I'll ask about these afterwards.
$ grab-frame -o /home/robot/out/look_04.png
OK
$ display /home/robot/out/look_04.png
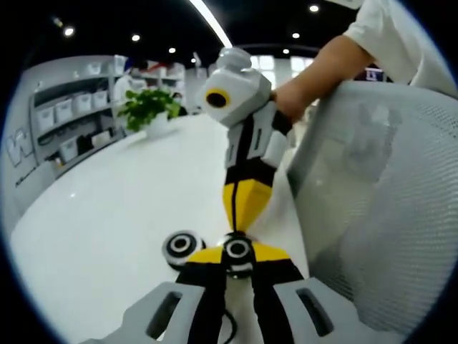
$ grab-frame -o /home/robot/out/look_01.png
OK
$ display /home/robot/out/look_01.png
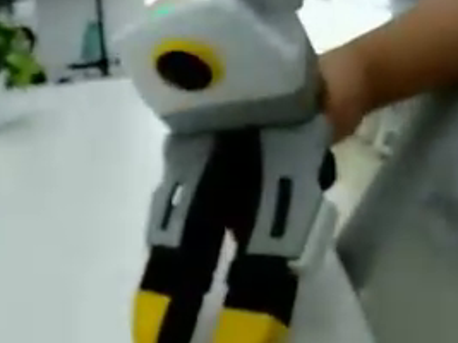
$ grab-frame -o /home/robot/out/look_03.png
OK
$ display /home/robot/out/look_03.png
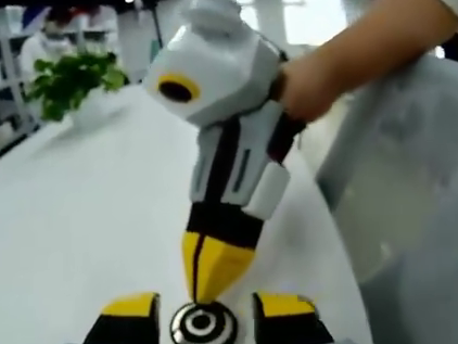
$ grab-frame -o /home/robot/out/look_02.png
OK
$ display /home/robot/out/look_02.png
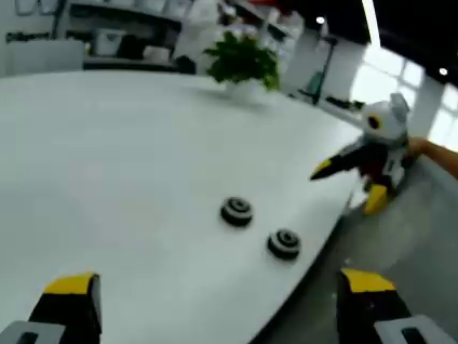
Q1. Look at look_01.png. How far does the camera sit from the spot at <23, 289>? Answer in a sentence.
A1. The spot at <23, 289> is at a depth of 201 mm.

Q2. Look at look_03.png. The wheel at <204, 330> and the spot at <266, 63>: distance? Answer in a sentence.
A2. Measured in 3D, the distance from the wheel at <204, 330> to the spot at <266, 63> is 173 mm.

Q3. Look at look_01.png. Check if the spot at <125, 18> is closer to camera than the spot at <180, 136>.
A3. nope

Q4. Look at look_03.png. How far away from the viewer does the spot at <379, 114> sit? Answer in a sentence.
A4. The estimated depth of the spot at <379, 114> from the camera is 211 mm.

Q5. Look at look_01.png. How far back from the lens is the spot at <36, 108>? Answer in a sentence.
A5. The camera is separated from the spot at <36, 108> by 926 mm.

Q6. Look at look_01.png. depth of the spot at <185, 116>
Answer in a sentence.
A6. Judging by eye, the spot at <185, 116> is 164 mm from the camera.

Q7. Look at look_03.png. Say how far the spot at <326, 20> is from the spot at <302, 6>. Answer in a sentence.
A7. Between the spot at <326, 20> and the spot at <302, 6>, the distance is 617 mm.

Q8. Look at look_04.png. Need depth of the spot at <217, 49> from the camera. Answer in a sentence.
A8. Seen from the camera, the spot at <217, 49> lies at a depth of 3444 mm.

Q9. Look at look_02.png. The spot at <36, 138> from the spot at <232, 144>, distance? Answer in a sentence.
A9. The spot at <232, 144> lies at a distance from the spot at <36, 138> of about 313 mm.

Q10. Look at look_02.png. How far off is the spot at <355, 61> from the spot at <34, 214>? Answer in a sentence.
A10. The estimated distance from the spot at <355, 61> to the spot at <34, 214> is 4814 mm.

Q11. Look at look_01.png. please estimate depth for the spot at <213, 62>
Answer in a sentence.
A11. The estimated depth of the spot at <213, 62> from the camera is 136 mm.

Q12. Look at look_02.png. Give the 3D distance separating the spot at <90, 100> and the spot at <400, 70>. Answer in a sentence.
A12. The Euclidean distance from the spot at <90, 100> to the spot at <400, 70> measures 4814 mm.

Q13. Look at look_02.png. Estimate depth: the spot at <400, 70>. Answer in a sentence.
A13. From the lens, the spot at <400, 70> is about 3125 mm away.

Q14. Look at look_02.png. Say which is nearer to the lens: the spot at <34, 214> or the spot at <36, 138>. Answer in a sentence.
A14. Of the spot at <36, 138> and the spot at <34, 214>, the one nearer the lens is the spot at <34, 214>.

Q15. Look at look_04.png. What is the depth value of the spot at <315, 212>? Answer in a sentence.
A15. The depth of the spot at <315, 212> is 184 mm.

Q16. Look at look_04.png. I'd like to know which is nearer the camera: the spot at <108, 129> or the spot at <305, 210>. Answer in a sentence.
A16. Between the spot at <108, 129> and the spot at <305, 210>, the one closer to the camera is the spot at <305, 210>.

